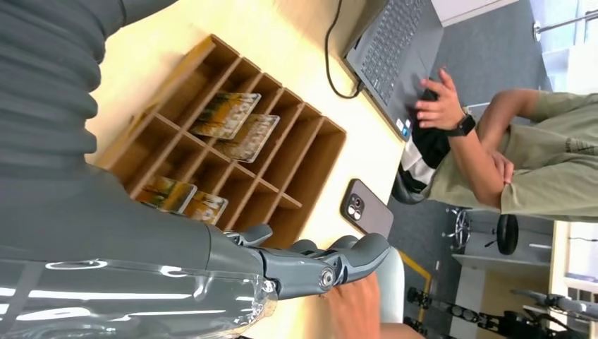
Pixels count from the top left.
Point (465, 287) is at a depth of two hundred ninety-nine centimetres.
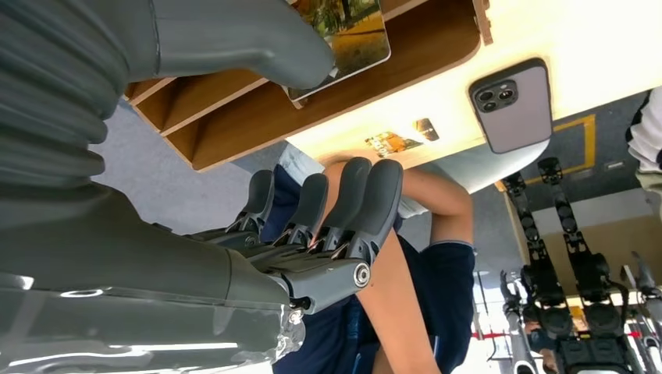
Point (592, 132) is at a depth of one hundred ninety centimetres.
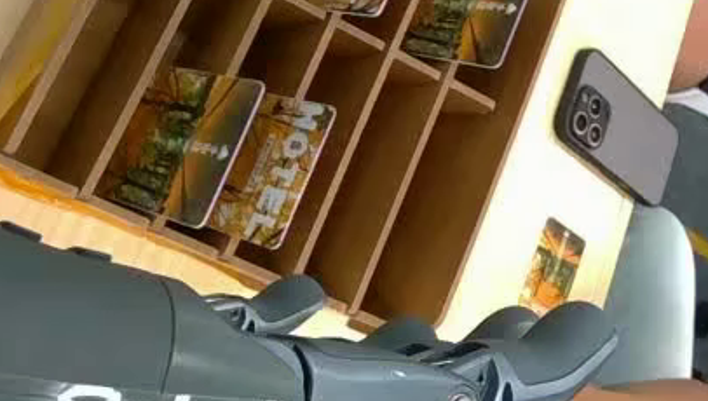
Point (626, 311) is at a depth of ninety-one centimetres.
